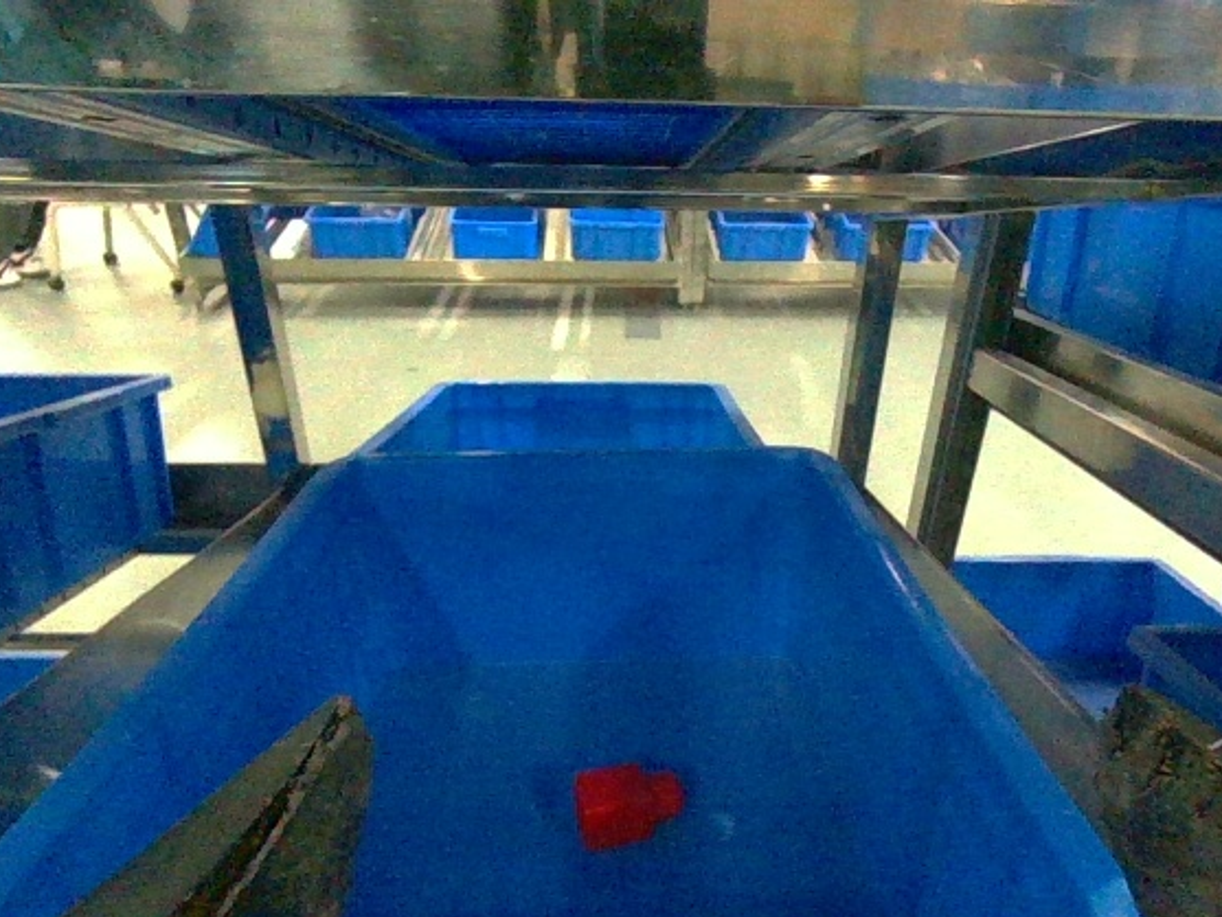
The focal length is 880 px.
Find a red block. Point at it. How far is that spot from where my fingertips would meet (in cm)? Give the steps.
Where the fingertips would meet: at (728, 747), depth ≈ 10.1 cm
Red block: at (632, 806), depth ≈ 48.7 cm
Ahead = object depth − fingertip depth = 48.7 − 10.1 = 38.6 cm
Right of the fingertips ≈ -1.9 cm
Down from the fingertips ≈ 12.0 cm
Straight-line distance = √(ahead² + right² + down²) = √(38.6² + (-1.9)² + 12.0²) = 40.5 cm
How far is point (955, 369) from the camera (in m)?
0.96
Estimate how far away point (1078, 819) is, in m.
0.26
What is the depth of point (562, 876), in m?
0.47
